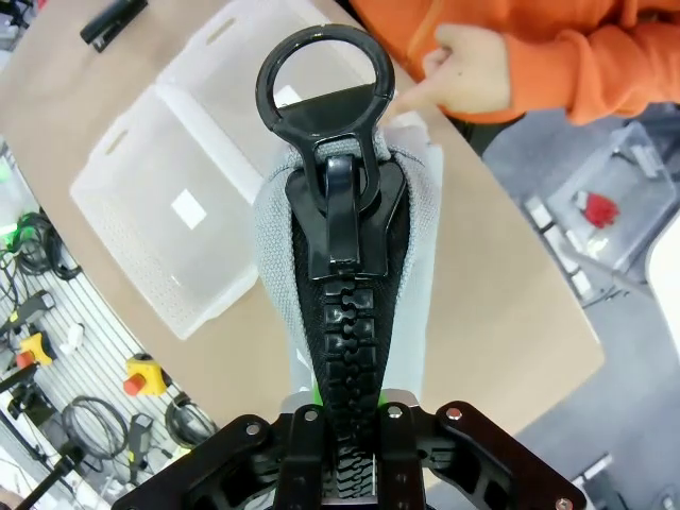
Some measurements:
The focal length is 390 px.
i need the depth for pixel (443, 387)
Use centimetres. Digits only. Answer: 56.1
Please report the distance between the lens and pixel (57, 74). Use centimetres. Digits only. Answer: 49.8
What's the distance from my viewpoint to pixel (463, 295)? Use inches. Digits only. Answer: 20.8
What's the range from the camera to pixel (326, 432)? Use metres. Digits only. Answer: 0.100
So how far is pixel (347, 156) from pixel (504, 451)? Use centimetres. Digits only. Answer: 9.4
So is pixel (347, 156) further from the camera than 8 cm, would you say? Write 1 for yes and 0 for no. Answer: 1
